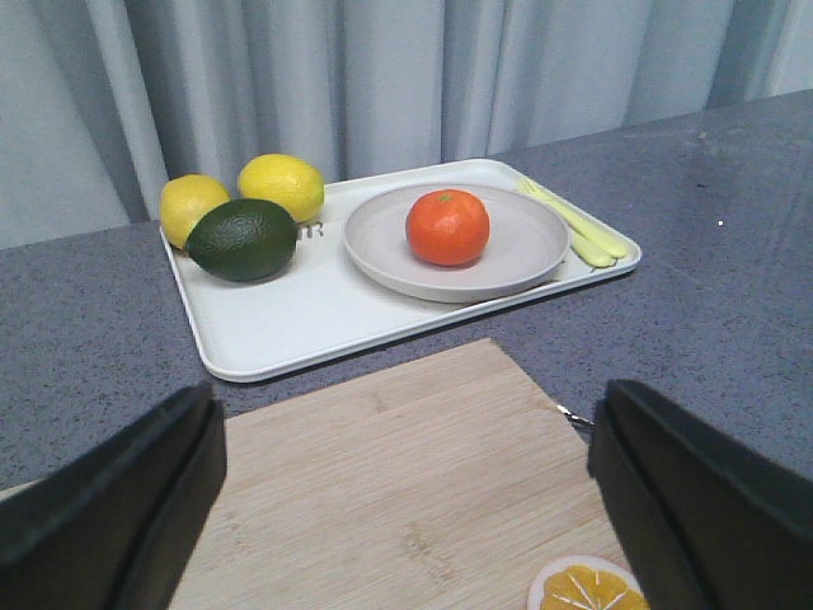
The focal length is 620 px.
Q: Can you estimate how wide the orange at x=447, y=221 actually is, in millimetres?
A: 69
